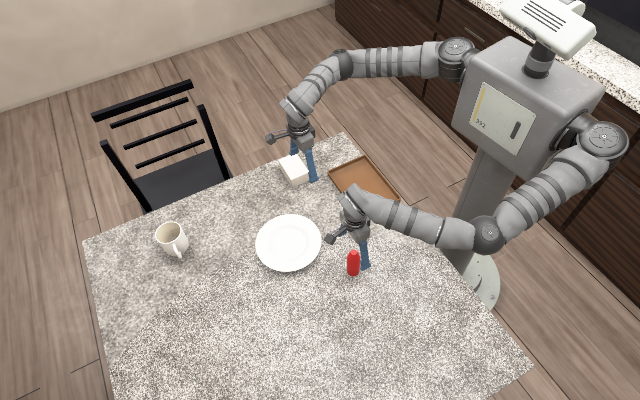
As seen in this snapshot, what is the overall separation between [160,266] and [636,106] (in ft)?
6.24

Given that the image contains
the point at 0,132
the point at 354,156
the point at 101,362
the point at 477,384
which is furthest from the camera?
the point at 0,132

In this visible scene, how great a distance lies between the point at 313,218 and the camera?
1530 millimetres

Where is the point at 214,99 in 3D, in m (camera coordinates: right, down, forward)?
(-0.797, -0.759, 3.093)

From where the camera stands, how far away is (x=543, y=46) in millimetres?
1015

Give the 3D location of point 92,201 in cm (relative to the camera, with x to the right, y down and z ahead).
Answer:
(-142.9, 0.9, 257.1)

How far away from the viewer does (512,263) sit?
2189 mm

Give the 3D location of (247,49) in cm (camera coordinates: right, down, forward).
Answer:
(-61.1, -126.9, 345.3)

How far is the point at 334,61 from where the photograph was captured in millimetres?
1316

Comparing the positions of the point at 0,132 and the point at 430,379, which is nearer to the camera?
the point at 430,379

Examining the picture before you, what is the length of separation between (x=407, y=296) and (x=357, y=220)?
412 millimetres

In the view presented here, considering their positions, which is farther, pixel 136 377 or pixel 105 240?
pixel 105 240

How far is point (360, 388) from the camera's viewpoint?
1.18 metres

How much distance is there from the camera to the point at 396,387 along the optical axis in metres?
1.18

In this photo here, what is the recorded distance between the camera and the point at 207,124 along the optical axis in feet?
5.49

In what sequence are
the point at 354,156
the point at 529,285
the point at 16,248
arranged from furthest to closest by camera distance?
1. the point at 16,248
2. the point at 529,285
3. the point at 354,156

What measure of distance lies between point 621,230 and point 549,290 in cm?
43.7

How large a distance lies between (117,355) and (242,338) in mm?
387

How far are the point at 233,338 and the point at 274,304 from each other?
16.3 cm

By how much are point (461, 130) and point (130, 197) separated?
2.08 m

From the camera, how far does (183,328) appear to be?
130.7 cm

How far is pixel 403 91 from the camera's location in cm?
304.5
